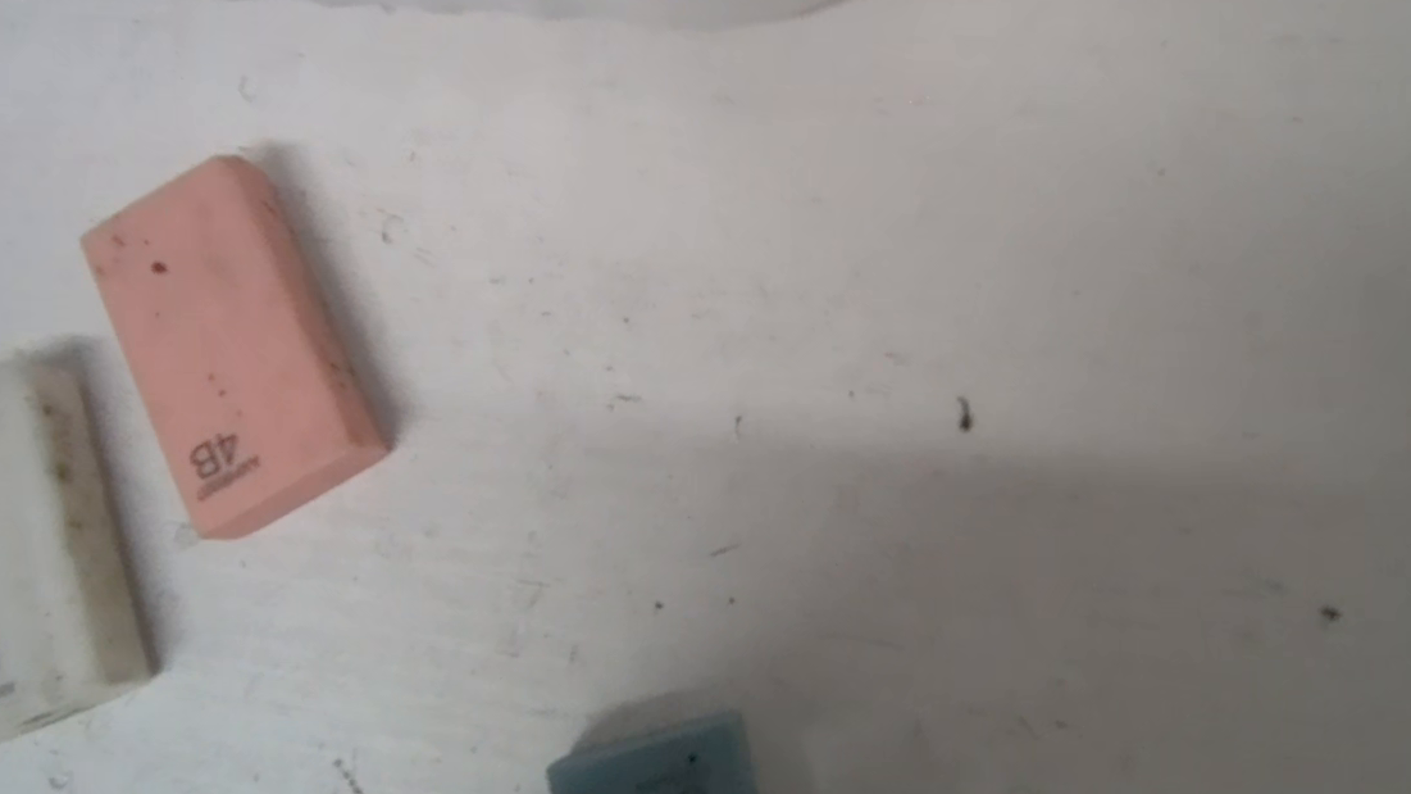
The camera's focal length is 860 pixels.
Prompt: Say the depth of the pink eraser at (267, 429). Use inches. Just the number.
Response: 4.5

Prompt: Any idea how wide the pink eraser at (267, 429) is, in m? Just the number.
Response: 0.027

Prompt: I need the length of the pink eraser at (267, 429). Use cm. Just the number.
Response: 4.5

